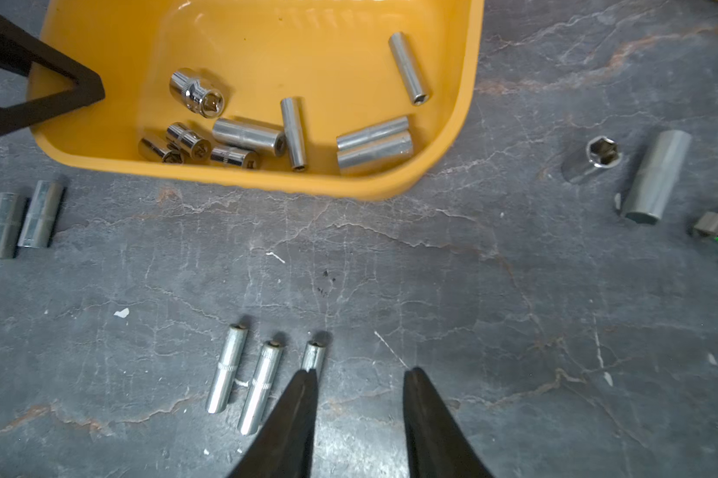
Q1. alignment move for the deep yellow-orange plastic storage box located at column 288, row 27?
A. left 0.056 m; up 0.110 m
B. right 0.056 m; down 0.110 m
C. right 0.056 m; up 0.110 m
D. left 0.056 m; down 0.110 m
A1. A

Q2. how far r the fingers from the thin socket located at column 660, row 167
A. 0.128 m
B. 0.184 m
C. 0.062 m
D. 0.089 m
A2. B

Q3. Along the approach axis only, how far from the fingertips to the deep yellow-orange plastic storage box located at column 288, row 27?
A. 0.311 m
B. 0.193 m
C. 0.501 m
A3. B

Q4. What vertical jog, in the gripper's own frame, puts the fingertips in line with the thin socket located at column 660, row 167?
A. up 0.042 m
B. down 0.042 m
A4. A

